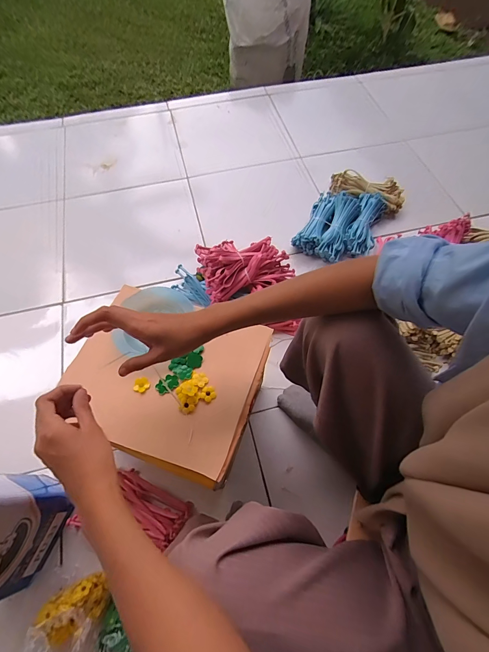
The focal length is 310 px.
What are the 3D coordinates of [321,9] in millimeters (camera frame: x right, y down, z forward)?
(418, -1709, 1698)

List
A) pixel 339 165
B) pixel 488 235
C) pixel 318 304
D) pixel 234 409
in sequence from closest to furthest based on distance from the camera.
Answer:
pixel 318 304 < pixel 234 409 < pixel 488 235 < pixel 339 165

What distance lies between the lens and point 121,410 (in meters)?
0.456

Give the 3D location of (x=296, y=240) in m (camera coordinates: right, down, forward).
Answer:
(0.138, -0.227, 0.835)

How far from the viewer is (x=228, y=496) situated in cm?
61.2

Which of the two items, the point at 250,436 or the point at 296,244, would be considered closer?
the point at 250,436

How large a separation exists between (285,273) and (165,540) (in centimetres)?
60.4

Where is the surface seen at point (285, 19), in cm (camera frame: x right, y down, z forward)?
(16.0, -120.7, 123.7)

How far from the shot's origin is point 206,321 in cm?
35.6

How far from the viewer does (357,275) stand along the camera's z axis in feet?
1.109

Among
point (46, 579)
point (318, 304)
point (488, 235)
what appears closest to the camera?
point (318, 304)

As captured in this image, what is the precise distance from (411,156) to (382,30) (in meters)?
1.092

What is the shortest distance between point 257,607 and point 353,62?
2.213 m

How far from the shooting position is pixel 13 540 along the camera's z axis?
470mm

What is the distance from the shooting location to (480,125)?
1.127 meters

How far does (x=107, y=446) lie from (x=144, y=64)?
83.32 inches

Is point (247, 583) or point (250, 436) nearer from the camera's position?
point (247, 583)

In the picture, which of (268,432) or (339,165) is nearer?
(268,432)

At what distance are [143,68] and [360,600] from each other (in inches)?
89.71

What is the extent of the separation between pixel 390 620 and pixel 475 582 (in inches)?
7.99

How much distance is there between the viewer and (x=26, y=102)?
1.536 m

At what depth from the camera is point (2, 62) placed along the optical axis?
5.308 feet

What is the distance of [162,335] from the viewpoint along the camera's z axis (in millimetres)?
345
